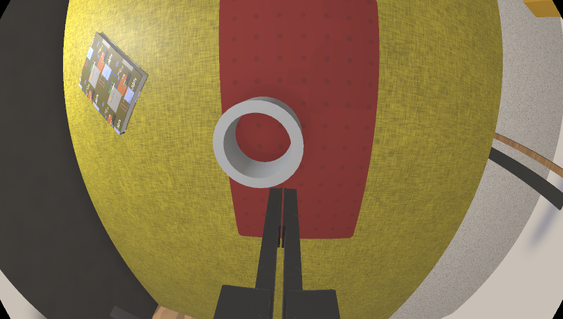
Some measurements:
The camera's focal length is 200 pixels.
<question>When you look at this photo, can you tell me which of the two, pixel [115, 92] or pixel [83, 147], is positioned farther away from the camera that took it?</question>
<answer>pixel [83, 147]</answer>
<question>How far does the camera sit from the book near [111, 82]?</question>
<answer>217 millimetres</answer>
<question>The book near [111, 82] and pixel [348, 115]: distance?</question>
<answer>371 millimetres</answer>
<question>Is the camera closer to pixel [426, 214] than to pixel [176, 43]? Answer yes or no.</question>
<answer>no</answer>
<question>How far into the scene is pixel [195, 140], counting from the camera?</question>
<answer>265 millimetres</answer>
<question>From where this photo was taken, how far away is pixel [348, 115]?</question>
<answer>237 millimetres</answer>
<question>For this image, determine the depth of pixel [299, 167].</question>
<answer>269 millimetres</answer>
